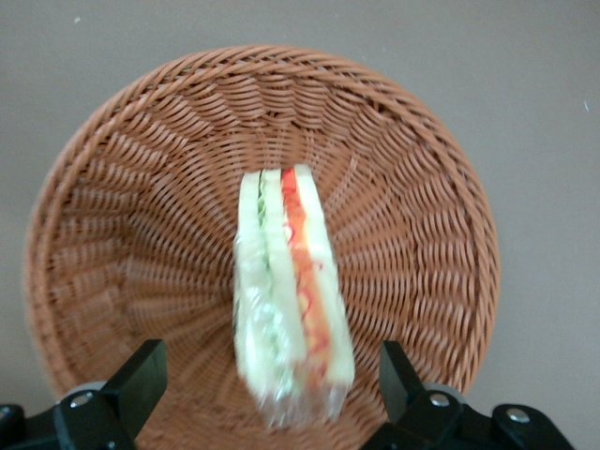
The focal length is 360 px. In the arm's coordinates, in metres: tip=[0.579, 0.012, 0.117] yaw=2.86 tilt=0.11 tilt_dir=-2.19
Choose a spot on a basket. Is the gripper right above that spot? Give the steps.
Basket: pixel (131, 187)
Going straight down, the gripper lands at: (275, 346)
Gap right in the image ≈ -0.100 m
Gap up in the image ≈ 0.076 m
Image right, in the arm's axes = (cos(yaw), sin(yaw)) = (cos(2.86), sin(2.86)) = (-0.961, 0.278)
Image up, in the arm's axes = (-sin(yaw), cos(yaw)) = (-0.278, -0.961)
Move = gap right × image right + gap up × image up = -0.100 × (-0.961, 0.278) + 0.076 × (-0.278, -0.961) = (0.075, -0.101) m
Target = tip + move = (0.579, 0.012) + (0.075, -0.101) = (0.654, -0.089) m
Distance to move = √(0.075² + (-0.101)²) = 0.126 m
Lined up (within 0.02 m)? 0.126 ≥ 0.02, so no
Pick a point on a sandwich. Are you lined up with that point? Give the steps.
Sandwich: pixel (290, 292)
Going straight down, the gripper lands at: (275, 346)
Gap right in the image ≈ 0.007 m
Gap up in the image ≈ 0.022 m
Image right, in the arm's axes = (cos(yaw), sin(yaw)) = (cos(2.86), sin(2.86)) = (-0.961, 0.278)
Image up, in the arm's axes = (-sin(yaw), cos(yaw)) = (-0.278, -0.961)
Move = gap right × image right + gap up × image up = 0.007 × (-0.961, 0.278) + 0.022 × (-0.278, -0.961) = (-0.013, -0.019) m
Target = tip + move = (0.579, 0.012) + (-0.013, -0.019) = (0.566, -0.007) m
Distance to move = √((-0.013)² + (-0.019)²) = 0.023 m
Lined up (within 0.02 m)? 0.023 ≥ 0.02, so no
